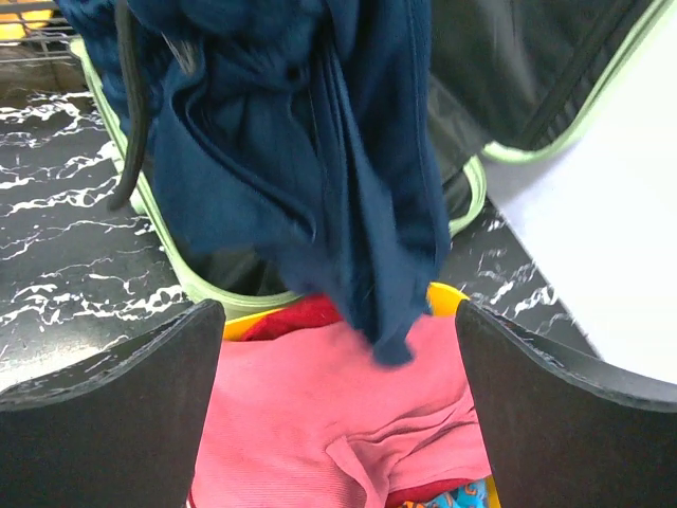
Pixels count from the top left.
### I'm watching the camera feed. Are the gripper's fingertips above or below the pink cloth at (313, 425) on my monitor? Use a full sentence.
In the frame, the gripper's fingertips are above the pink cloth at (313, 425).

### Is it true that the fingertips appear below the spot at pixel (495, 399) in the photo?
No.

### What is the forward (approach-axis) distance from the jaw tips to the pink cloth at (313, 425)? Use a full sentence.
The fingertips would draw even with the pink cloth at (313, 425) after a forward move of 27 millimeters.

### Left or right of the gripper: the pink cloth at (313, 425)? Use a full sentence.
Relative to the end effector, the pink cloth at (313, 425) falls on the left.

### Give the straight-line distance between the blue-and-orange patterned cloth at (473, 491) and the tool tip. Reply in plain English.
Straight-line range from the fingertips to the blue-and-orange patterned cloth at (473, 491): 273 millimeters.

